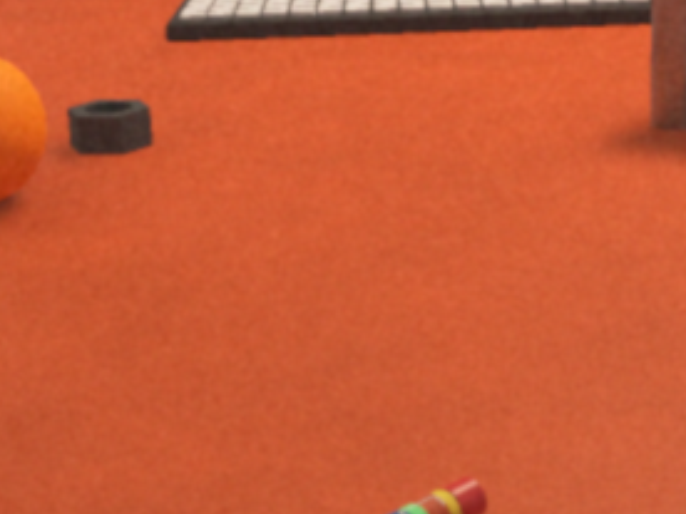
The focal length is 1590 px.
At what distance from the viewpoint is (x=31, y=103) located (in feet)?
2.320

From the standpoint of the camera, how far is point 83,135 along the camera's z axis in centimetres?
80.1

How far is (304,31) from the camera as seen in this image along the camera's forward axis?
3.523 feet

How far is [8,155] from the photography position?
69.6 cm

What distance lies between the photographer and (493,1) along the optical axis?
108.5cm

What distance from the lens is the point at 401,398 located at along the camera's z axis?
0.505m

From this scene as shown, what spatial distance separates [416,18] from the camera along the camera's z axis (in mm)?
1069

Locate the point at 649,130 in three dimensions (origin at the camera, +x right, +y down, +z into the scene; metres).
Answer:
(0.156, -0.064, 0.806)

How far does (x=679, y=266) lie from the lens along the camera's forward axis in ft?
2.003

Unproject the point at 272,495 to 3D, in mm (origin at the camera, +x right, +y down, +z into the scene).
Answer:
(-20, 66, 447)
